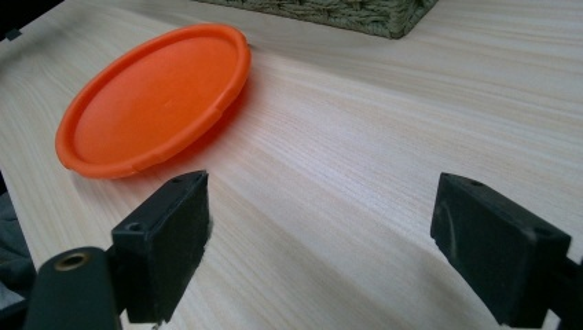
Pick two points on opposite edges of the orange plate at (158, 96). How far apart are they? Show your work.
Physical size ≈ 14.3 cm
Edge pixels: (62, 163), (245, 41)
Size in the image = √((245 − 62)² + (163 − 41)²) = 220 px
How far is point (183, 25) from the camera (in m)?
0.31
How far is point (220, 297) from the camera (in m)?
0.13
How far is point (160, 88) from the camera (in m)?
0.24
